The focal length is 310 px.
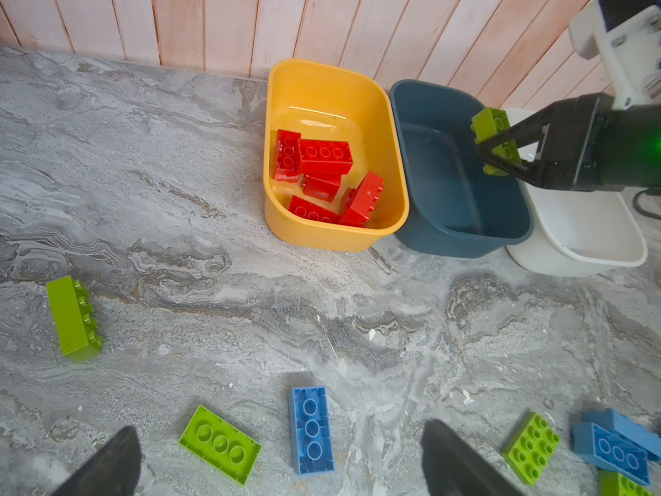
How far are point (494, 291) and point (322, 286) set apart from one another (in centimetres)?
23.3

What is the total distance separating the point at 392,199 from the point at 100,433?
35.8 cm

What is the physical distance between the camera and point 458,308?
403 mm

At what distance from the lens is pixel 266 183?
1.005 feet

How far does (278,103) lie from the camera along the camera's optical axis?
0.43 m

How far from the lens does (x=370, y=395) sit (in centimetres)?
31.6

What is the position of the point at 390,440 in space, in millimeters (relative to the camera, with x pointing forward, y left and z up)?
(304, -55, -175)

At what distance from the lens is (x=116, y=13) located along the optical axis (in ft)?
1.25

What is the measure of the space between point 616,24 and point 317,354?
13.32 inches

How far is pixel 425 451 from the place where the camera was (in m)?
0.10

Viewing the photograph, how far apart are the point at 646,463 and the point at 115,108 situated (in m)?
0.70

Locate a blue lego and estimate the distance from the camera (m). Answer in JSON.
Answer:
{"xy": [309, 428], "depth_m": 0.267}

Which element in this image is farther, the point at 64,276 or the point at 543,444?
the point at 543,444

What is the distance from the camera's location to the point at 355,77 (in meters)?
0.44

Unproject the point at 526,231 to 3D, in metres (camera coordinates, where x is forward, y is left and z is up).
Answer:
(0.400, -0.222, 0.017)

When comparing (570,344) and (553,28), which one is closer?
(570,344)

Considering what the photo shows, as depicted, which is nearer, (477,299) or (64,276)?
(64,276)

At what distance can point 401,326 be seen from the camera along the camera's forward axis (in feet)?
1.19

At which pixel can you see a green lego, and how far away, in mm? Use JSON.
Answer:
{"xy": [219, 442], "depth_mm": 241}
